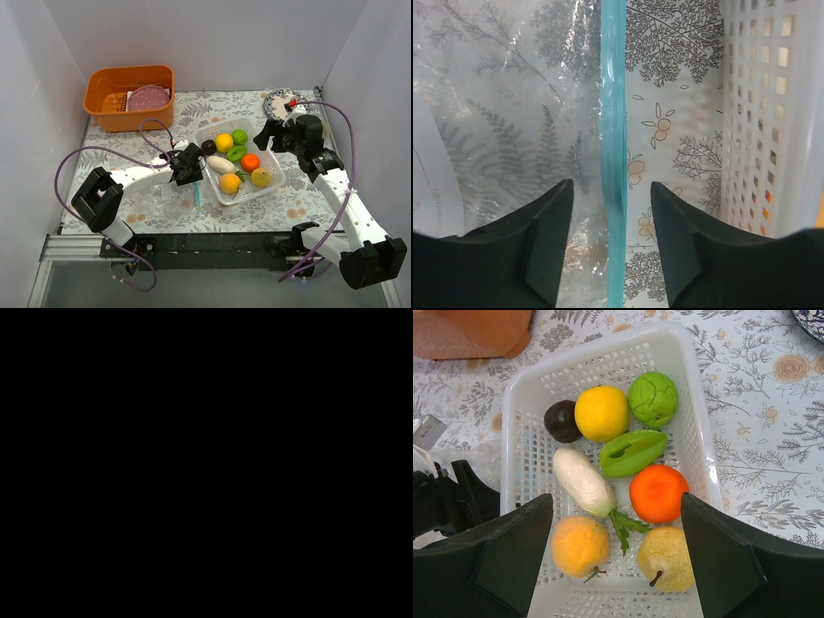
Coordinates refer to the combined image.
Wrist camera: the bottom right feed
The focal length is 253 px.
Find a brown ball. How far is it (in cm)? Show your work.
Pixel: (562, 421)
Edge pixels: (557, 403), (565, 442)
Size in the image = sqrt((565 - 557)^2 + (442 - 403)^2) = 40 px
Physical size ≈ 6.0 cm
Depth = focal length * physical size / size in the image = 253 * 6.0 / 40 = 38.0 cm
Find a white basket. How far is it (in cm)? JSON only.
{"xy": [510, 438], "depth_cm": 34.5}
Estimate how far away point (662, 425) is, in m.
0.343
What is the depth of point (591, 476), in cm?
34.6
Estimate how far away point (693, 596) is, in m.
0.304
